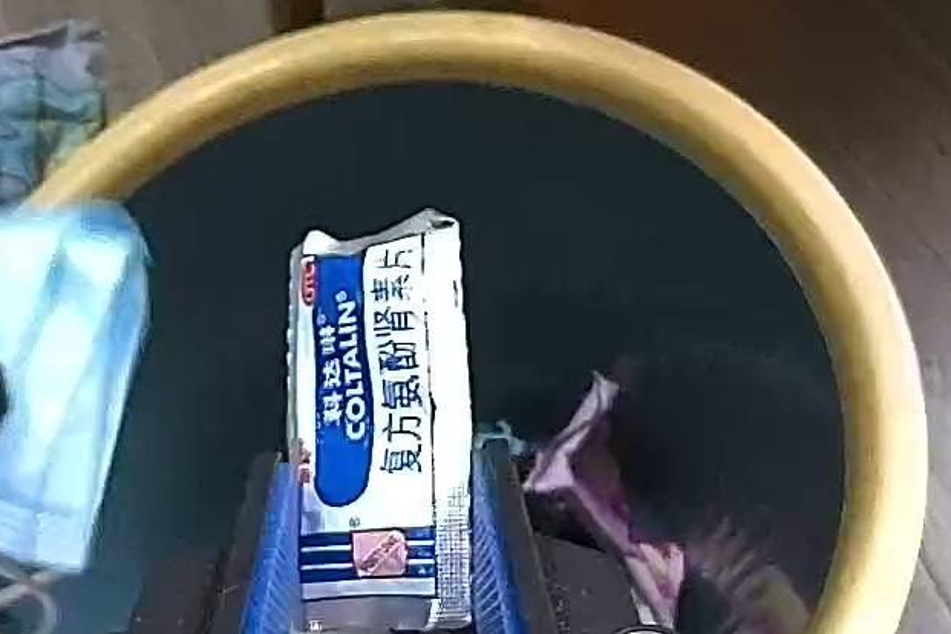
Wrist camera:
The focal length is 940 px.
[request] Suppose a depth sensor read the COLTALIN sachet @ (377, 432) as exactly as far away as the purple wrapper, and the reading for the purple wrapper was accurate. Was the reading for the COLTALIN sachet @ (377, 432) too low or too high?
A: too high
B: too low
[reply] A: too high
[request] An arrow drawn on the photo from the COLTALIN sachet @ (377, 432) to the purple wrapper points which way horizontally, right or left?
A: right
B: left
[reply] A: right
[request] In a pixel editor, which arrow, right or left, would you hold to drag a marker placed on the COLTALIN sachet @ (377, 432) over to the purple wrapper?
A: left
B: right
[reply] B: right
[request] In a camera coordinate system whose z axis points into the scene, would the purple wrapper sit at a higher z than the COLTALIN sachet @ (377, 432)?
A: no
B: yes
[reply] B: yes
